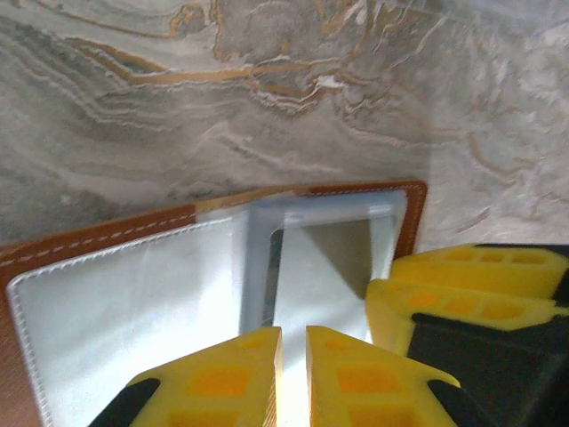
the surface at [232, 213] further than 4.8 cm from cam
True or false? True
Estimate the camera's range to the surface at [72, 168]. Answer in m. 0.090 m
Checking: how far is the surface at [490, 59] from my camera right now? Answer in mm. 140 mm
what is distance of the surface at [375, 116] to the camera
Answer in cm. 12.6 cm
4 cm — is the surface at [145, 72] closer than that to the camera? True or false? False
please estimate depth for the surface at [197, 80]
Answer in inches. 3.7 in
